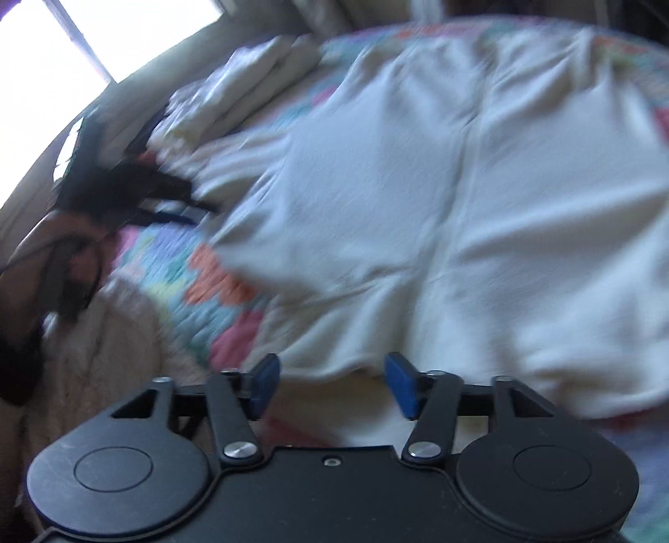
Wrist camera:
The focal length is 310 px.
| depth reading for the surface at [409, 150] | 28.6 cm. |
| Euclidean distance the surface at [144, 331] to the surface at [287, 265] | 16.3 cm. |
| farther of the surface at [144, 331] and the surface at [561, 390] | The surface at [144, 331]. |
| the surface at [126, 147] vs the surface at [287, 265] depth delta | 64.3 cm. |
